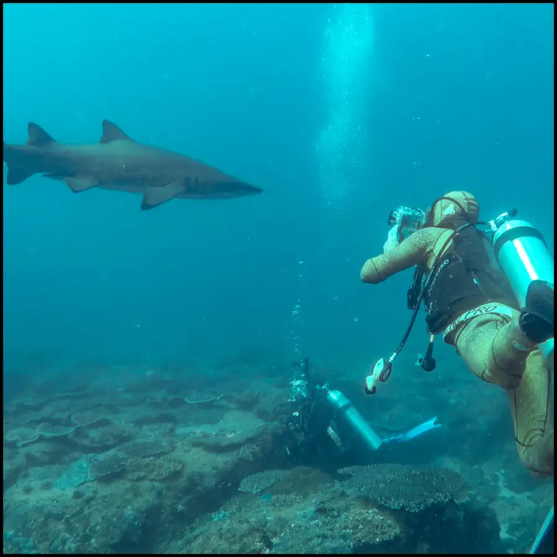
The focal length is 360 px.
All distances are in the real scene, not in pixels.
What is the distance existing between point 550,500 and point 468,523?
314cm

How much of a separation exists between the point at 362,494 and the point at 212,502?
3147mm

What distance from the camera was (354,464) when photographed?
324 inches

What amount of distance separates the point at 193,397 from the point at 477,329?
11.8 m

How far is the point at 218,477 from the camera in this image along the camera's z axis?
743cm

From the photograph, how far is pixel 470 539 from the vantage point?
5777 mm

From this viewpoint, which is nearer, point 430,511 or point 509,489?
point 430,511

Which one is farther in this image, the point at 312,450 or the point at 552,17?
the point at 552,17

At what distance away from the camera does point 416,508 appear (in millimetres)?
5359

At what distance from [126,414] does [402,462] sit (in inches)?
342

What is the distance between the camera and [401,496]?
5.54 m

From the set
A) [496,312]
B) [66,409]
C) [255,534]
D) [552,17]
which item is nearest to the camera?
[496,312]

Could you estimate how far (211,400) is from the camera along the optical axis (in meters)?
12.8

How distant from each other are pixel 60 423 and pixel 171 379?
691 centimetres

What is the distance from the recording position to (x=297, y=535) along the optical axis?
5152 mm

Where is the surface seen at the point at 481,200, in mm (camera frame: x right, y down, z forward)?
(42501, -16237, 75062)

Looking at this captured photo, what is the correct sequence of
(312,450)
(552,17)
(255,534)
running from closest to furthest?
(255,534), (312,450), (552,17)

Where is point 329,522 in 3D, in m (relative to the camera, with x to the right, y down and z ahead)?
(0.75, 3.60, 5.30)

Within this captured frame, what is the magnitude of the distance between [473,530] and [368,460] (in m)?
2.78

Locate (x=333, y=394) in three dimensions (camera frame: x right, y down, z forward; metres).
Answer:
(1.35, 2.82, 8.73)

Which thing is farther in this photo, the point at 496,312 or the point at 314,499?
the point at 314,499

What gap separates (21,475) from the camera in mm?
8281

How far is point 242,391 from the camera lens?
47.4ft
